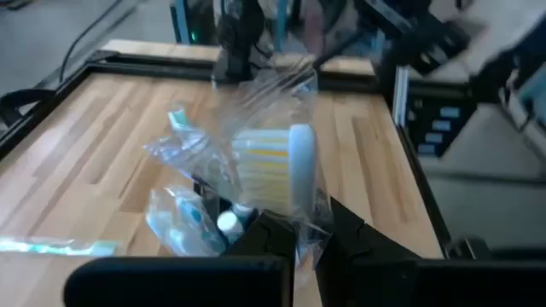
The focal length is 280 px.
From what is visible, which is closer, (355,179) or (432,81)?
(355,179)

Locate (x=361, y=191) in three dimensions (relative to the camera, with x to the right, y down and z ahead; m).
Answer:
(0.148, 0.061, 0.473)

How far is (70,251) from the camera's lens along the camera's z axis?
364mm

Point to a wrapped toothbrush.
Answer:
(293,174)

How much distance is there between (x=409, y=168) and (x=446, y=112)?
27.4 cm

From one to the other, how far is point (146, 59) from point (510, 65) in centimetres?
85.0

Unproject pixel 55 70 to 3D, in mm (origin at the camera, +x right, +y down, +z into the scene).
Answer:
(-1813, -708, 2263)

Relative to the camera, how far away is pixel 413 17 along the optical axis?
0.275 metres

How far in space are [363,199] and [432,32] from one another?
0.888 ft

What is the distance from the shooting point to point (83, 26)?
2864 mm

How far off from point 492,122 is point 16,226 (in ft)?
9.152

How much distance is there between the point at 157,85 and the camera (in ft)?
2.140

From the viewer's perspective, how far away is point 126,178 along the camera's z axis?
45.8 centimetres

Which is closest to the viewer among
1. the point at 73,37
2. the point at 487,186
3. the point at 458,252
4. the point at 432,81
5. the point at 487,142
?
the point at 458,252

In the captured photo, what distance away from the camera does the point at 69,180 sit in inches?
17.62

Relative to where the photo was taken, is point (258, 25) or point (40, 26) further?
point (40, 26)

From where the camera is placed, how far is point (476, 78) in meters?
0.670

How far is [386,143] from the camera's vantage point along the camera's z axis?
56.4 cm
